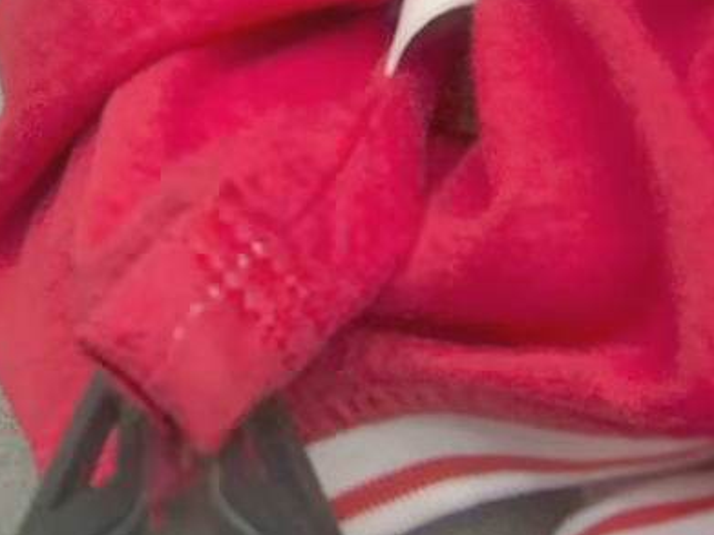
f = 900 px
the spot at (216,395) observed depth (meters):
0.08
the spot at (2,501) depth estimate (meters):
0.14
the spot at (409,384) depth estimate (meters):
0.11
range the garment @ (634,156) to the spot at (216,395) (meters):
0.05
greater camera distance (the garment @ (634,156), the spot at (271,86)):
spot at (271,86)
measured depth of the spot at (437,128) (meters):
0.12
